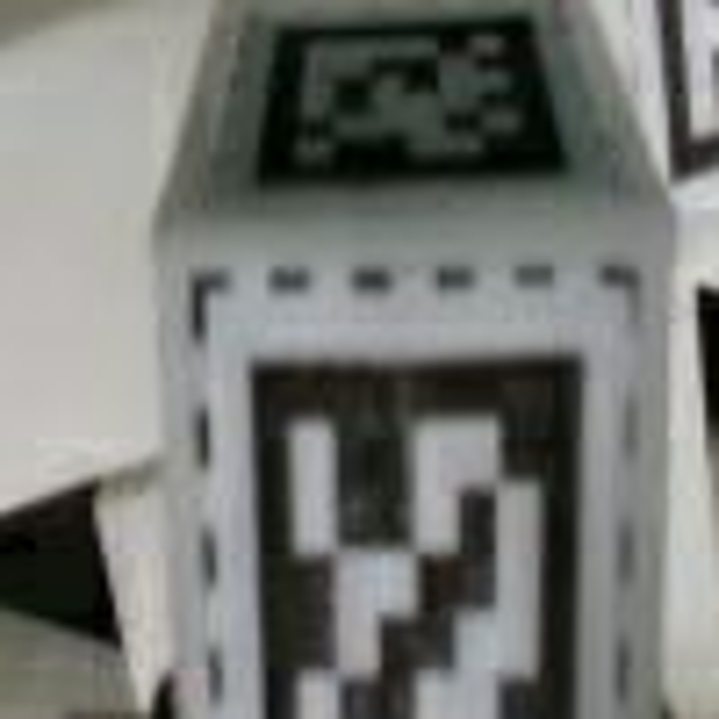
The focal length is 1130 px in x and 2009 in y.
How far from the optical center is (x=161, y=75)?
11.5 cm

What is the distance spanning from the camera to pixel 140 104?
0.380ft

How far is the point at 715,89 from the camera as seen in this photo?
113 millimetres

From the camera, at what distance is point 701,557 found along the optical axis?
13.7 centimetres

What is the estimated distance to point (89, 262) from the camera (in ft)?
0.40

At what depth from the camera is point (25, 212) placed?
0.392 feet

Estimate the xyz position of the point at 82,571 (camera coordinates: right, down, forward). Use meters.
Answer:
(-0.061, 0.026, 0.252)

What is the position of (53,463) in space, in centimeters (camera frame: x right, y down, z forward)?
(-3.4, 0.7, 12.7)

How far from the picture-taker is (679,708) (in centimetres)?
14.1

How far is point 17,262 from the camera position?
121mm

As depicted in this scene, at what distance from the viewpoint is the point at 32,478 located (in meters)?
0.13
